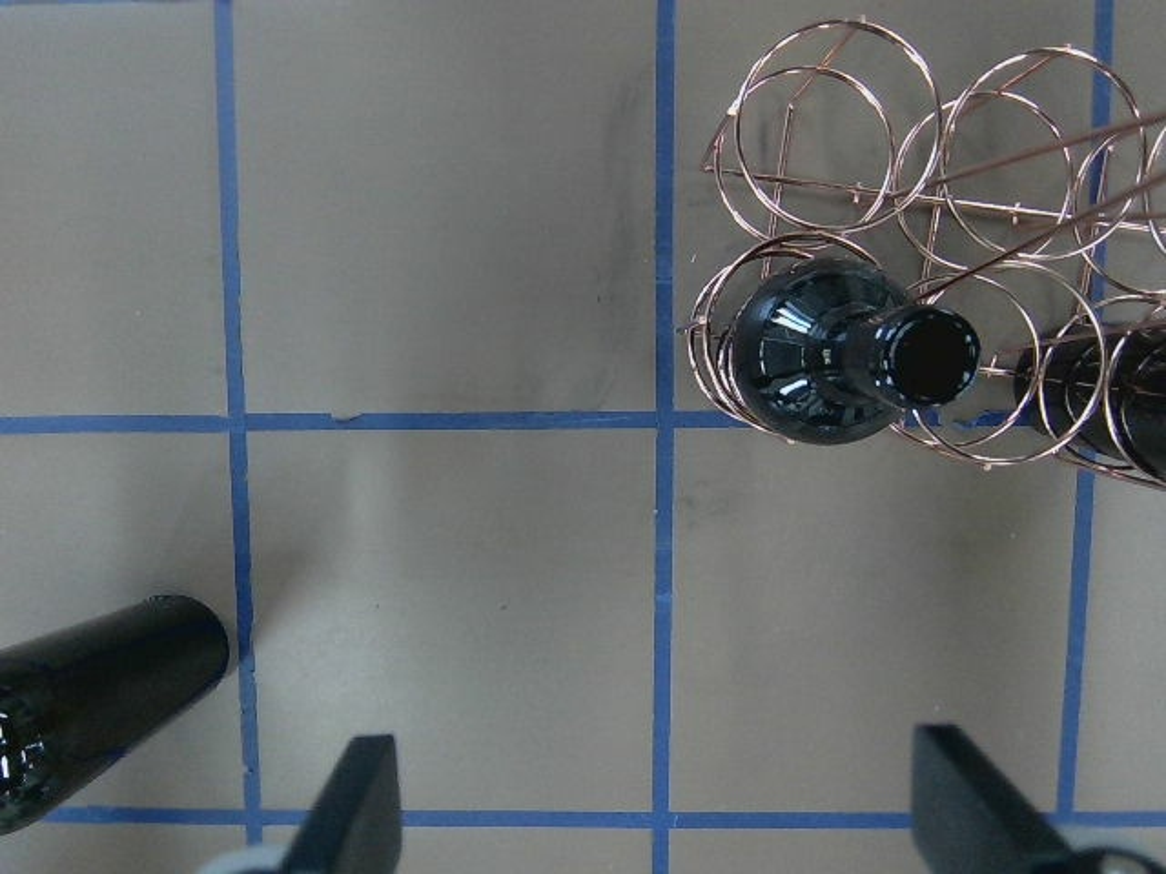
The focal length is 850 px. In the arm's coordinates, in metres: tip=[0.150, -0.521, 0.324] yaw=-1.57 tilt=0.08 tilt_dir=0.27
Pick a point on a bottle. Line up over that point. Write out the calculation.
Bottle: pixel (92, 687)
Spot straight below the gripper: (622, 517)
Error right in the picture: about -0.236 m
Error up in the picture: about -0.053 m
Picture right, in the arm's axes = (cos(yaw), sin(yaw)) = (cos(-1.57), sin(-1.57)) = (0.001, -1.000)
Picture up, in the arm's axes = (-sin(yaw), cos(yaw)) = (1.000, 0.001)
Move = error right * picture right + error up * picture up = -0.236 * (0.001, -1.000) + (-0.053) * (1.000, 0.001) = (-0.053, 0.236) m
Goal = tip + move = (0.150, -0.521) + (-0.053, 0.236) = (0.097, -0.285) m
Length of the move = sqrt((-0.053)^2 + 0.236^2) = 0.242 m
Lined up before moving (within 0.02 m)? 0.242 >= 0.02, so no
